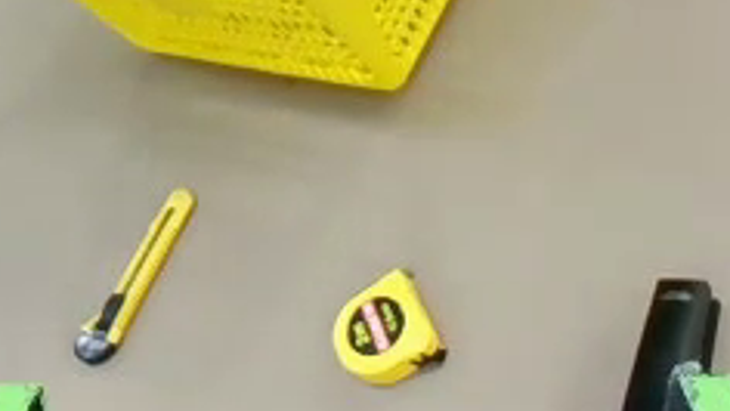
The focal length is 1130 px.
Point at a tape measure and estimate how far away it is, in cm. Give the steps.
Location: (385, 335)
Opposite edges: (337, 354), (424, 313)
Apparent size = sqrt((424 - 337)**2 + (354 - 313)**2) = 96 px
Actual size ~ 5.8 cm
Depth = focal length * actual size / apparent size = 1130 * 5.8 / 96 = 68.3 cm
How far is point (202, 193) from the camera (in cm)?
82.5
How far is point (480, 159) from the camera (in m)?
0.729
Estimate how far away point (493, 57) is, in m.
0.779
